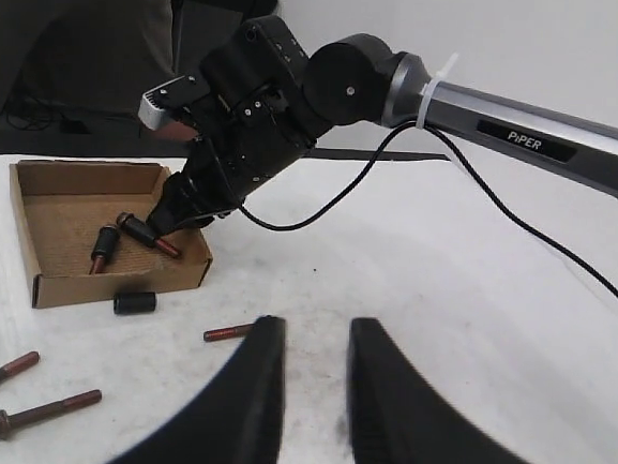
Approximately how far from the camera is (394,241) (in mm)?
730

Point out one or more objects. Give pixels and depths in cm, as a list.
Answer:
- desk (483, 332): 64.6 cm

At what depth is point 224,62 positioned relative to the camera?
1.334ft

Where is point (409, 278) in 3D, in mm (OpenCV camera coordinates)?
(129, 59, 677)

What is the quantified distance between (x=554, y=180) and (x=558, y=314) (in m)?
0.230

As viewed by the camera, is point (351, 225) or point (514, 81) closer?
point (351, 225)

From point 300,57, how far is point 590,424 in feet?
1.645

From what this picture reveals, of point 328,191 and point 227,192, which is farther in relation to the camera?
point 328,191

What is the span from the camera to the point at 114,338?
0.454 metres

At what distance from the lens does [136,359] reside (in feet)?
1.464

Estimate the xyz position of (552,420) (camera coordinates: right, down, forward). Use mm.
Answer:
(259, 200, 574)

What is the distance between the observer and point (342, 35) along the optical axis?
1.174 m

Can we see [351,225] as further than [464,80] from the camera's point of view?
No

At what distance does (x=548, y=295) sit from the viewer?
2.527 feet

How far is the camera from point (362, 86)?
37.2cm

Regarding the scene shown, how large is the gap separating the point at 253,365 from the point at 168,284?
42.9 cm

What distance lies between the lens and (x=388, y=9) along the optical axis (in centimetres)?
105.5

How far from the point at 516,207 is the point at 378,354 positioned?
890mm
